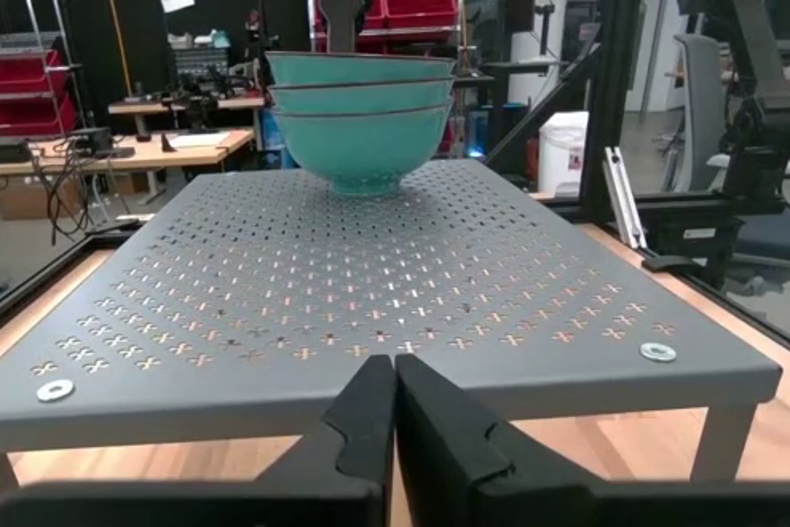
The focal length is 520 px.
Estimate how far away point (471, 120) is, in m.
4.288
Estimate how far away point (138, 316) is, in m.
0.189
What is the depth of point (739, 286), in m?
0.805
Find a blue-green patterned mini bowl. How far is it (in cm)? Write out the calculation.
Location: (300, 69)
Edges: (271, 68), (450, 73)
Apparent span = √((450 − 271)² + (73 − 68)²) = 179 px
Actual span ≈ 10.4 cm
Depth = focal length × actual span ÷ apparent span = 520 × 10.4 ÷ 179 = 30.2 cm
